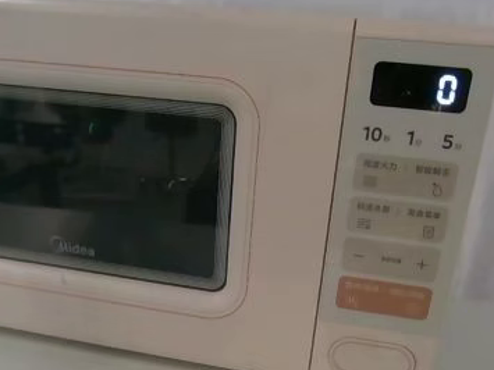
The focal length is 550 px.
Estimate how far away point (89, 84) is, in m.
0.34
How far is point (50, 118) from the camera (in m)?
0.35
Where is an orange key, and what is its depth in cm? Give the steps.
Location: (386, 301)
Opposite edges: (337, 291), (429, 304)
Apparent size = √((429 - 337)² + (304 - 291)²) = 93 px
True size ≈ 5.8 cm
Depth = focal length × true size / apparent size = 550 × 5.8 / 93 = 34.3 cm
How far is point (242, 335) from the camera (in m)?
0.38
